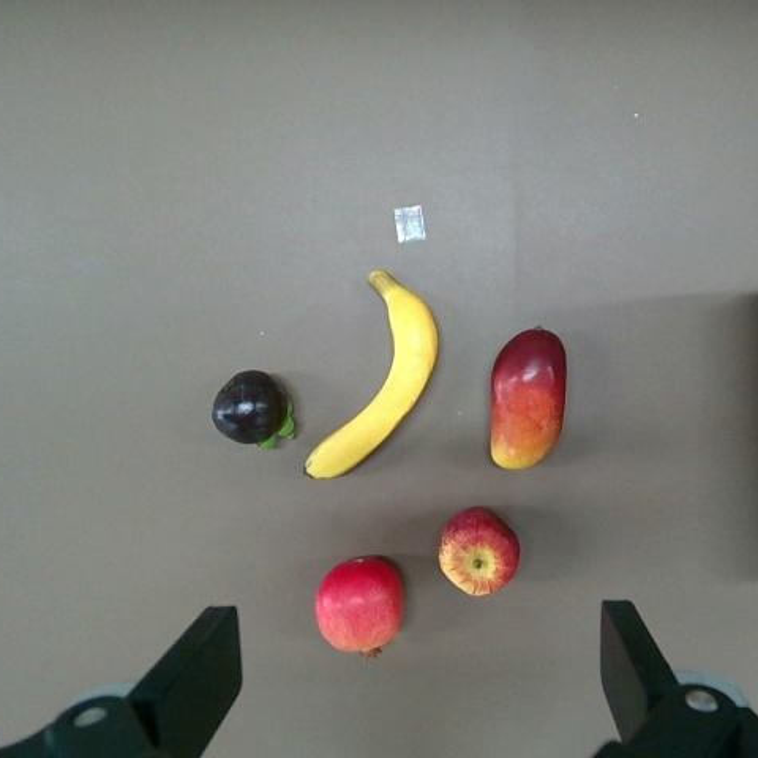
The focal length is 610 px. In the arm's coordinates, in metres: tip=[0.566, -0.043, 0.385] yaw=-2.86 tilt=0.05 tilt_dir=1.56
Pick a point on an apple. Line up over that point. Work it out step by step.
Apple: at (479, 550)
Spot straight below the gripper: (457, 397)
Error right in the image ≈ 0.016 m
Error up in the image ≈ -0.120 m
Image right, in the arm's axes = (cos(yaw), sin(yaw)) = (cos(-2.86), sin(-2.86)) = (-0.961, -0.278)
Image up, in the arm's axes = (-sin(yaw), cos(yaw)) = (0.278, -0.961)
Move = error right * image right + error up * image up = 0.016 * (-0.961, -0.278) + (-0.120) * (0.278, -0.961) = (-0.049, 0.111) m
Goal = tip + move = (0.566, -0.043) + (-0.049, 0.111) = (0.517, 0.068) m
Distance to move = sqrt((-0.049)^2 + 0.111^2) = 0.121 m
Already lined up (within 0.02 m)? 0.121 >= 0.02, so no
